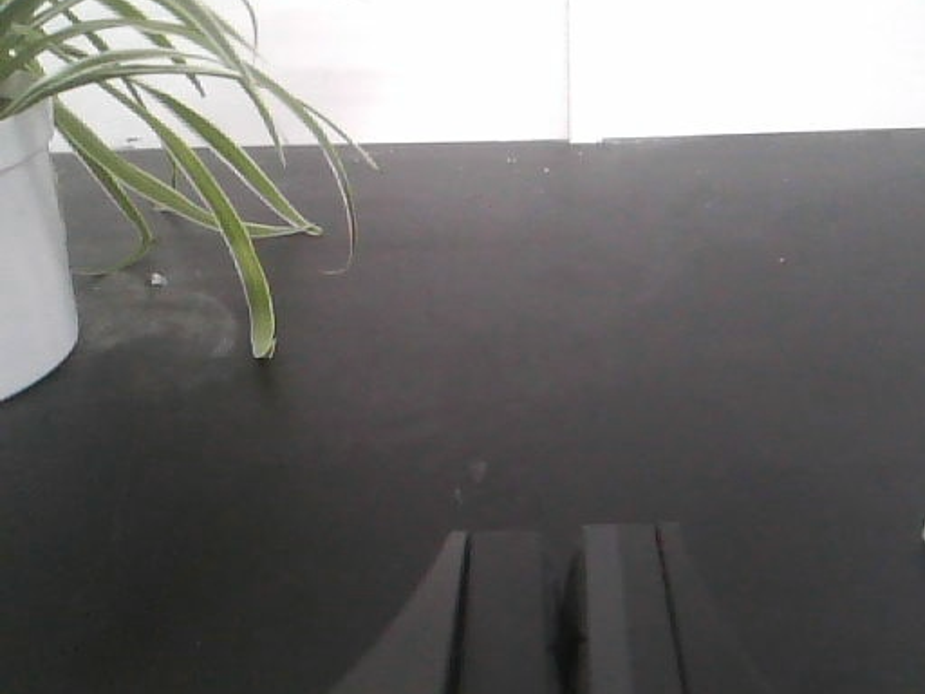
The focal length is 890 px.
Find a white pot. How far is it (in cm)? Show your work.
Pixel: (38, 306)
Edges: (38, 105), (38, 378)
Size in pixels = 378 - 105 = 273 px
True size ~ 13.4 cm
Depth = focal length * true size / size in pixels = 890 * 13.4 / 273 = 43.7 cm
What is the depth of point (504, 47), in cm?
76.4
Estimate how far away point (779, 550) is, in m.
0.342
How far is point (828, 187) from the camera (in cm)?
68.7
